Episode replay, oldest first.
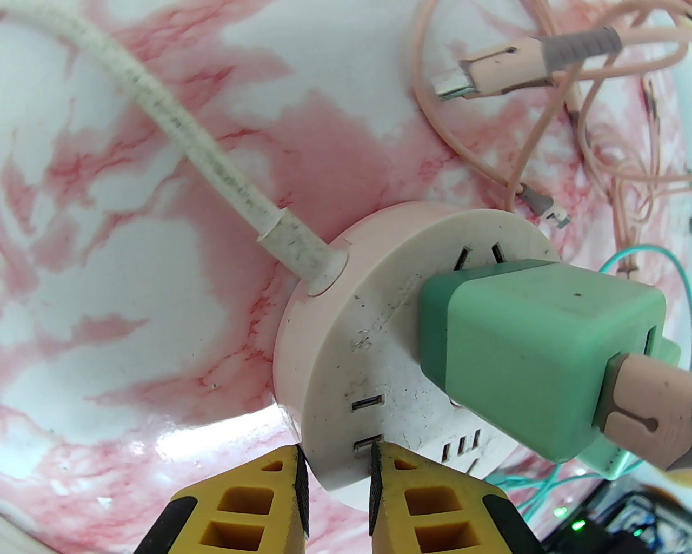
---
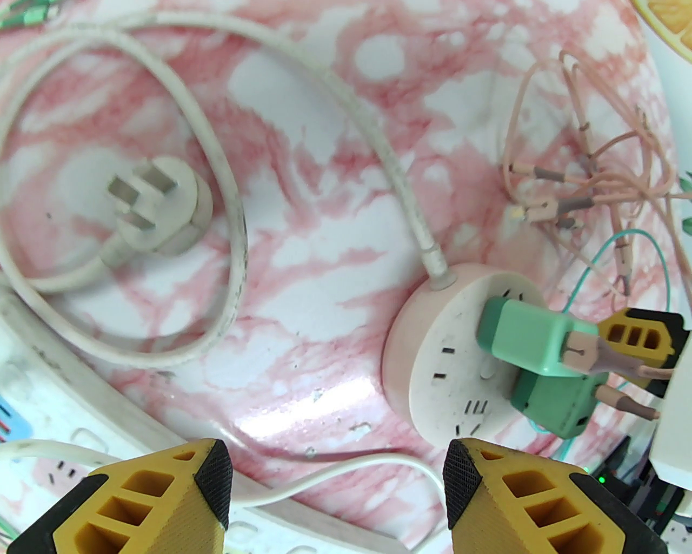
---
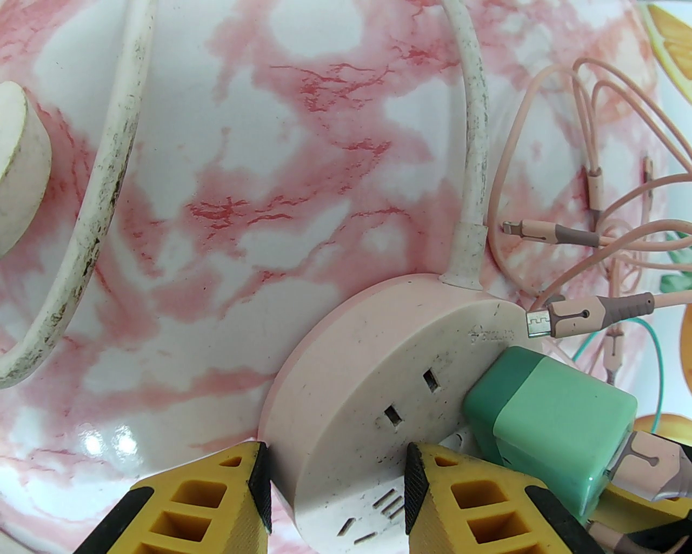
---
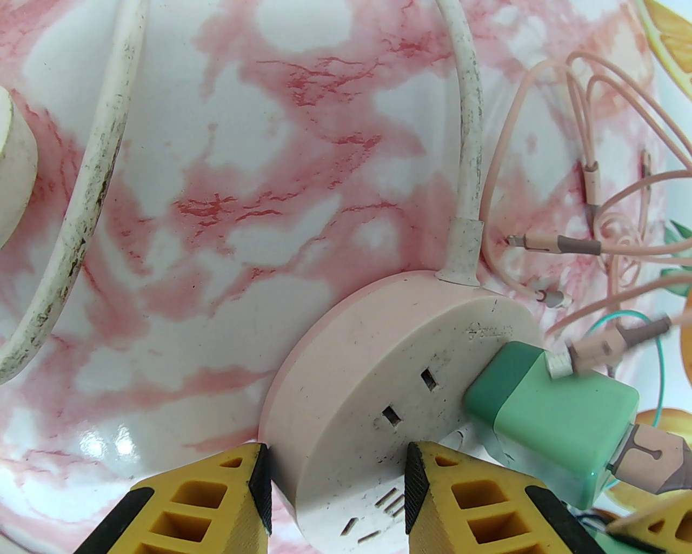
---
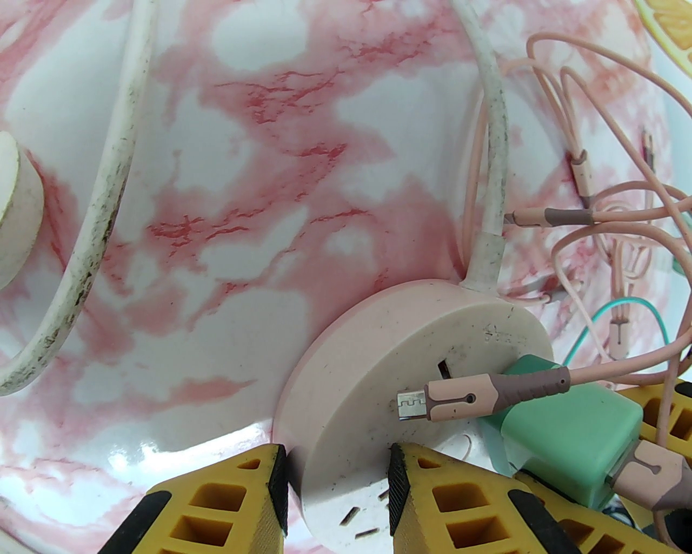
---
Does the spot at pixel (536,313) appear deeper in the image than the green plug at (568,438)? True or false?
true
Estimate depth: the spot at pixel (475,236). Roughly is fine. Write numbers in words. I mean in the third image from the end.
ten centimetres
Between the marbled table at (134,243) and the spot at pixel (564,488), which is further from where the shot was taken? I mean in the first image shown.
the spot at pixel (564,488)
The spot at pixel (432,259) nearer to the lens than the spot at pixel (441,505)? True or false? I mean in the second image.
true
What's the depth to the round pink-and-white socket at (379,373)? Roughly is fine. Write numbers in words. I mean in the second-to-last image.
eight centimetres
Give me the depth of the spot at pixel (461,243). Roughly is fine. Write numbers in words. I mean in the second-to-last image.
ten centimetres
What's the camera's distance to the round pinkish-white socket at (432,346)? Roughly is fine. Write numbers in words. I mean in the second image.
sixteen centimetres
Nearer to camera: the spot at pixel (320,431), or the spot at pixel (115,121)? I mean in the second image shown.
the spot at pixel (115,121)
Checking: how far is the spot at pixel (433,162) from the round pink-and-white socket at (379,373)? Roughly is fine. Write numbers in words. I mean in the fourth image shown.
seven centimetres
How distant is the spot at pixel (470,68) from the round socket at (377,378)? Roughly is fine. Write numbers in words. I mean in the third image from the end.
ten centimetres
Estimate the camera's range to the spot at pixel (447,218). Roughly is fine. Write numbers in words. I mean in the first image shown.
eight centimetres
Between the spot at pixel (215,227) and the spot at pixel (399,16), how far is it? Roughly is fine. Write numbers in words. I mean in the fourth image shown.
eight centimetres
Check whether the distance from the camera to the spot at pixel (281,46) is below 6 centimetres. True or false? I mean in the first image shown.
false
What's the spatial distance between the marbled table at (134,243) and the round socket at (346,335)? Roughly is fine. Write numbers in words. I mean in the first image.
six centimetres
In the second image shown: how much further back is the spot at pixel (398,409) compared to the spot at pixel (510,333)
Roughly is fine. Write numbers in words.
three centimetres
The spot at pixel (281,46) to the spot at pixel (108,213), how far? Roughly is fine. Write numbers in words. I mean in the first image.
six centimetres
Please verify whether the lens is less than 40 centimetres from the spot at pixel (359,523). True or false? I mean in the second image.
true
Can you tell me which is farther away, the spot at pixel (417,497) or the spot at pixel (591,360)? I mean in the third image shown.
the spot at pixel (591,360)
